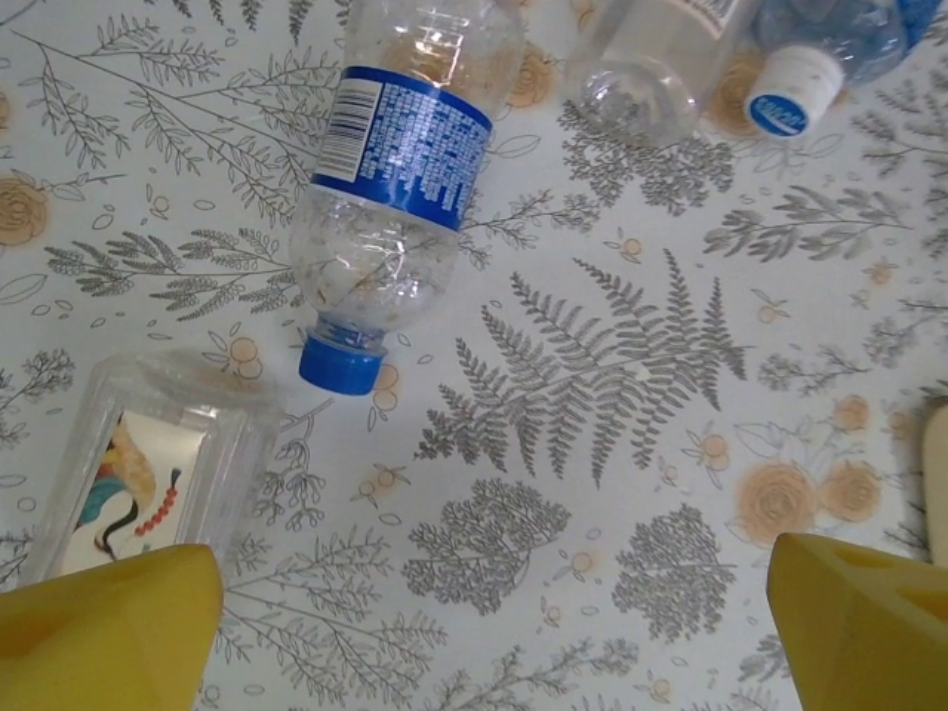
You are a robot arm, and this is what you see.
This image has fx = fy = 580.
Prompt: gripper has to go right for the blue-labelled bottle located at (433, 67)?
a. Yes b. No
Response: b

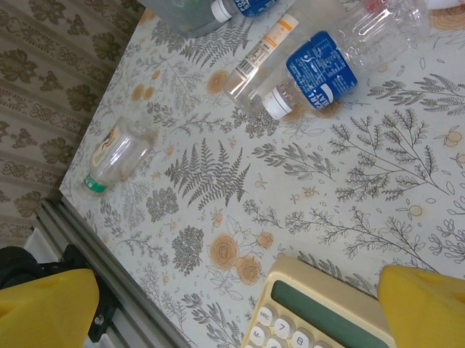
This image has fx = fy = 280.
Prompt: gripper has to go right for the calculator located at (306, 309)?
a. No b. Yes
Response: b

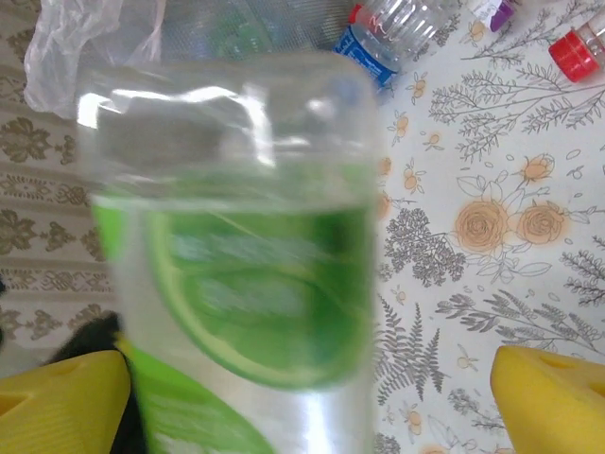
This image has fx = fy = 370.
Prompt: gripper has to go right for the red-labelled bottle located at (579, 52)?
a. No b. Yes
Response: b

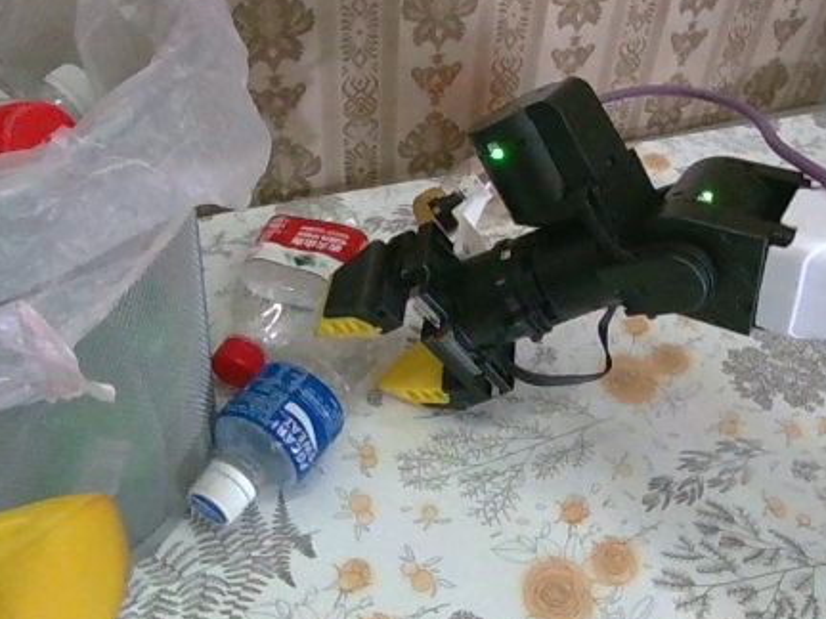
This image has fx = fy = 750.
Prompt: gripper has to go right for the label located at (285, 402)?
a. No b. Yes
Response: a

